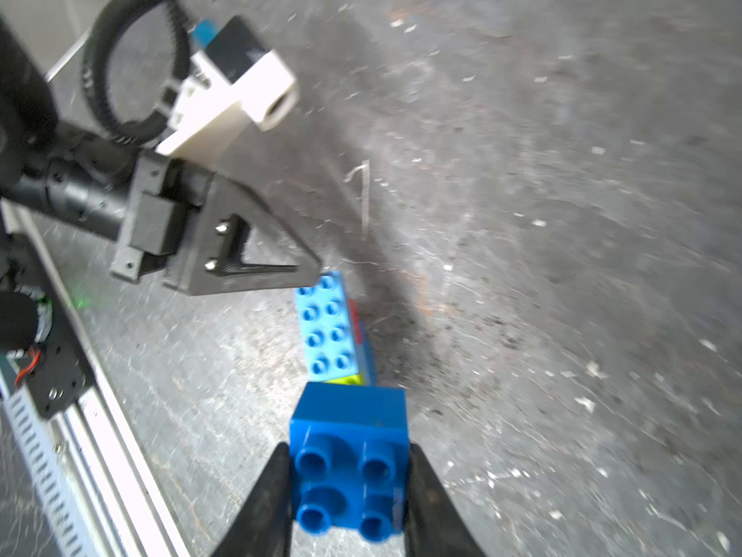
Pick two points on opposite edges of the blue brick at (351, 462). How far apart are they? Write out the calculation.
Real span ≈ 3.0 cm
Edges: (292, 458), (407, 466)
Span in pixels = sqrt((407 - 292)^2 + (466 - 458)^2) = 115 px
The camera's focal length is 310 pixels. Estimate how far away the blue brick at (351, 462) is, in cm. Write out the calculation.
Distance from the camera = focal length * real span / span in pixels = 310 * 3.0 / 115 = 8.1 cm
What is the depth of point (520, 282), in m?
0.251
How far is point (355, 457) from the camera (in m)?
0.082
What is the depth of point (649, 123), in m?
0.242
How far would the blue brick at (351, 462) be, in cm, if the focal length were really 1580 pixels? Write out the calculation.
Distance from the camera = focal length * real span / span in pixels = 1580 * 3.0 / 115 = 41.2 cm
